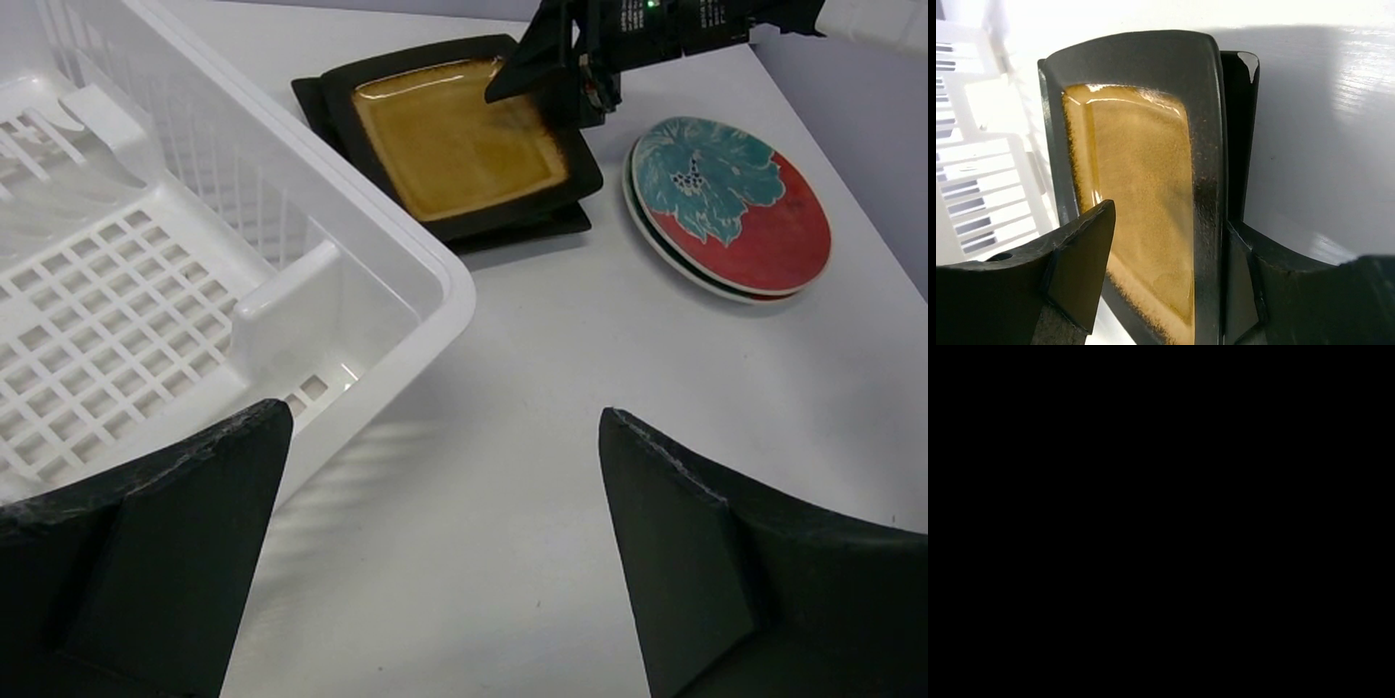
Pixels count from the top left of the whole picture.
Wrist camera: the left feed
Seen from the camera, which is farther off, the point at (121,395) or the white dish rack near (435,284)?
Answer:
point at (121,395)
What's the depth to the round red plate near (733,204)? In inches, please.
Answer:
22.3
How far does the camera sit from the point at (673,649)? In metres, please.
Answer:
0.096
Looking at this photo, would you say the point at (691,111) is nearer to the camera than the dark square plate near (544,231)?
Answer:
no
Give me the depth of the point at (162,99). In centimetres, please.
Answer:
34.6
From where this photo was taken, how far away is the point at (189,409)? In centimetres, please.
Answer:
34.5
